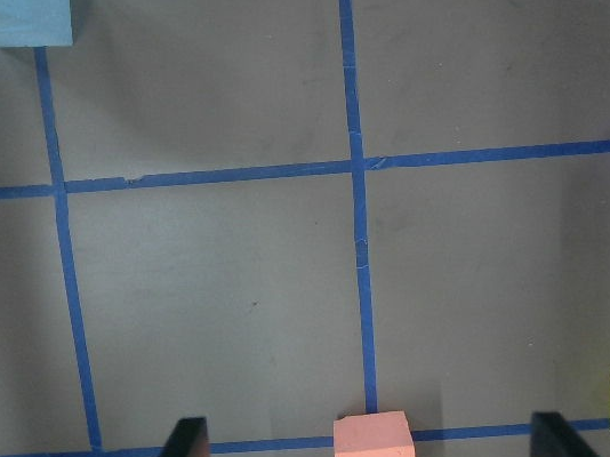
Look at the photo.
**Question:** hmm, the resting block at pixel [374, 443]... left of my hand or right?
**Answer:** In this image, the resting block at pixel [374, 443] sits on the gripper's right.

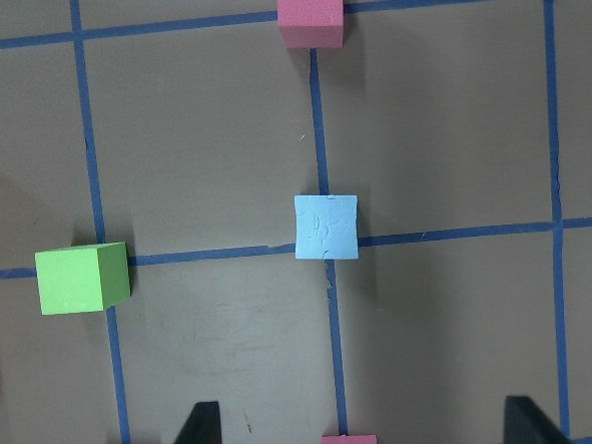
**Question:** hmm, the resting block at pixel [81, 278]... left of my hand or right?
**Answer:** In this image, the resting block at pixel [81, 278] sits on the gripper's left.

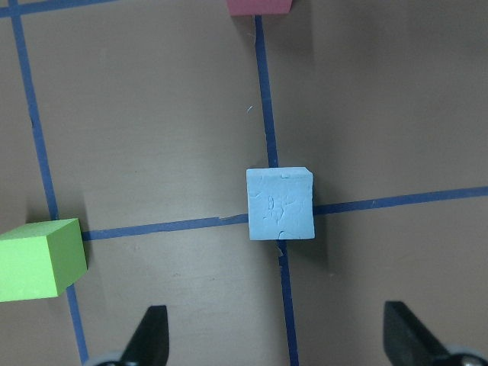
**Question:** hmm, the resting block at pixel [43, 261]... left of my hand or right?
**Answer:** In this image, the resting block at pixel [43, 261] sits on the gripper's left.

